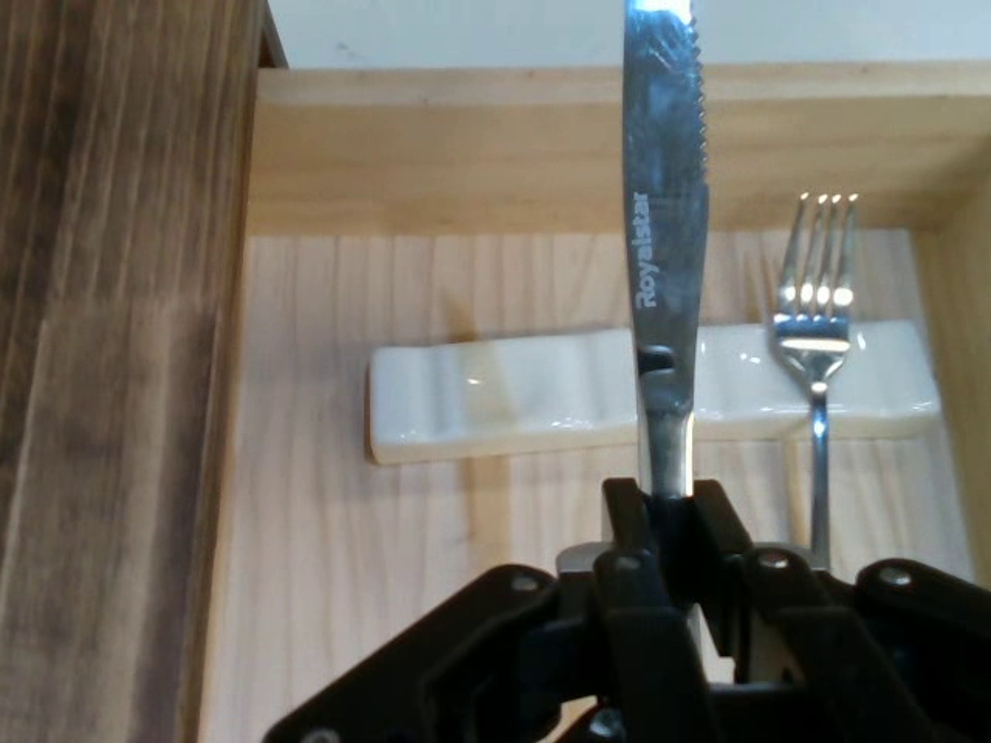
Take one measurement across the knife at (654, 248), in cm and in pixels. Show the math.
Actual size ≈ 1.3 cm
Endpoints: (628, 249), (704, 247)
Apparent size = √((704 - 628)² + (249 - 247)²) = 76 px
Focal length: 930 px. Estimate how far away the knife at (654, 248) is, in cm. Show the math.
Depth = focal length · actual size / apparent size = 930 · 1.3 / 76 = 15.9 cm
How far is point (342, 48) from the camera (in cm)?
46.6
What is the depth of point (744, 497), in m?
0.356
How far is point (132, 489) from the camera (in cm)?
24.6
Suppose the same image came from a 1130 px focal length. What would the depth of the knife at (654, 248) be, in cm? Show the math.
Depth = focal length · actual size / apparent size = 1130 · 1.3 / 76 = 19.3 cm
